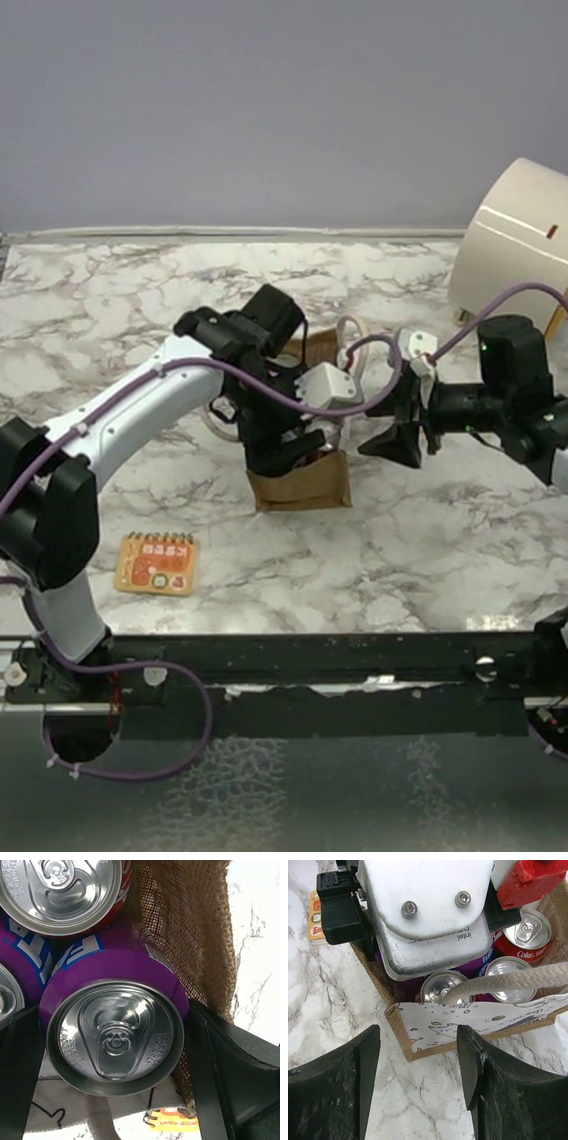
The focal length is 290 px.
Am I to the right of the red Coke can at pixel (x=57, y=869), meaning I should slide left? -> yes
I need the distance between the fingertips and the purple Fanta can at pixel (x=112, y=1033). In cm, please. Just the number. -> 3.7
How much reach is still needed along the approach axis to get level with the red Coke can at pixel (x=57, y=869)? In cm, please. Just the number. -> 2.2
